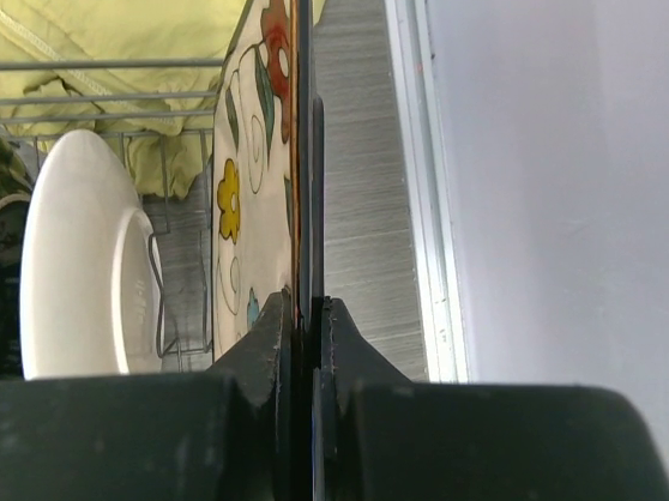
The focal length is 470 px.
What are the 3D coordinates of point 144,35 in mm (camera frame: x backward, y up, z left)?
(-327, 153, 135)

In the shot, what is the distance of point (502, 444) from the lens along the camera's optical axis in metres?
0.031

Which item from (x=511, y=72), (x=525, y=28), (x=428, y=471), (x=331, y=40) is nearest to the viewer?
(x=428, y=471)

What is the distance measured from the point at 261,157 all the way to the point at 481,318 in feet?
1.026

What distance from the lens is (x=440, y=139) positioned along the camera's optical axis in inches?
17.52

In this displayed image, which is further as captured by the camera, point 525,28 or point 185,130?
point 185,130

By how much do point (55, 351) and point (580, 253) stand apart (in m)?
0.280

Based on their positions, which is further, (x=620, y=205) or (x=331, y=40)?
(x=331, y=40)

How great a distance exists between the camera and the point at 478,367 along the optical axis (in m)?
0.447

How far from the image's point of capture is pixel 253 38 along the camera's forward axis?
160mm

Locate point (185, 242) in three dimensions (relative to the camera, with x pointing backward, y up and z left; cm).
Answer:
(-37.6, 0.6, 12.1)

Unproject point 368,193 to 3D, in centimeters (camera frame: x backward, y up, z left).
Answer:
(-39.8, 4.8, -2.9)

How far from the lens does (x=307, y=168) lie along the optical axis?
0.359 ft

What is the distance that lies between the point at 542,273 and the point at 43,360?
29.6cm

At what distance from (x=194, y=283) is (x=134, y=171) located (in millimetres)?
99

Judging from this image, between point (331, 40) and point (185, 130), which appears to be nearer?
point (185, 130)

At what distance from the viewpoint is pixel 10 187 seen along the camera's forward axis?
24.7cm

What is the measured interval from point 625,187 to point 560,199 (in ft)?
0.175

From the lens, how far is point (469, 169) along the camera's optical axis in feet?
1.336

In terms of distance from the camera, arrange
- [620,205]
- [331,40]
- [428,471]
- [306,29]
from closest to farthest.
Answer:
[428,471]
[306,29]
[620,205]
[331,40]

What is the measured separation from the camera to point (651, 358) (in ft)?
0.793

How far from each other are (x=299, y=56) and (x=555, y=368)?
29.8cm

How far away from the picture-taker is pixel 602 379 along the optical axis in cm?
28.0
